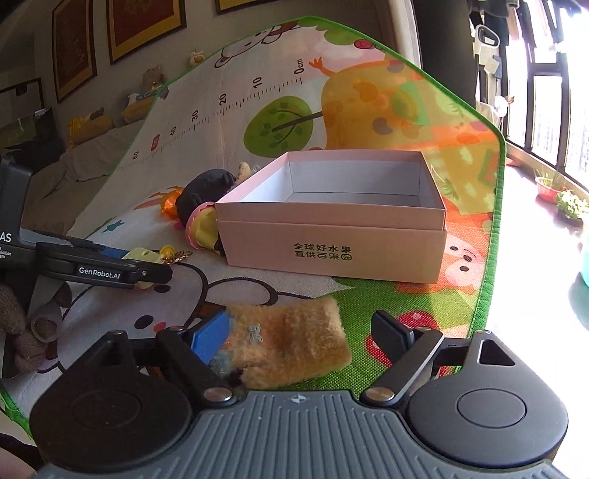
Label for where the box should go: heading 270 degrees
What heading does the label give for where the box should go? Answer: The label gives a heading of 270 degrees.
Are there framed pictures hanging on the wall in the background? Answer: Yes, there are framed pictures on the wall.
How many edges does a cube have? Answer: A cube has 12 edges.
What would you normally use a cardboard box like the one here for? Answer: A cardboard box is normally used for storing or carrying things.
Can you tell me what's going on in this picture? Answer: A gripper is held over a colourful children's play mat with an open cardboard box, a brown fuzzy item and some small toys on it, in a room with bright windows on the right.
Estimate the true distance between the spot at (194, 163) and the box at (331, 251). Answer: 20.9 inches.
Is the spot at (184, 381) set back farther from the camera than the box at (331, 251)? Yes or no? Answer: No.
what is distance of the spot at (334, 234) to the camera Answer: 8.4 inches.
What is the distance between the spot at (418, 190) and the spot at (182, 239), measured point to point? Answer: 12.9 inches.
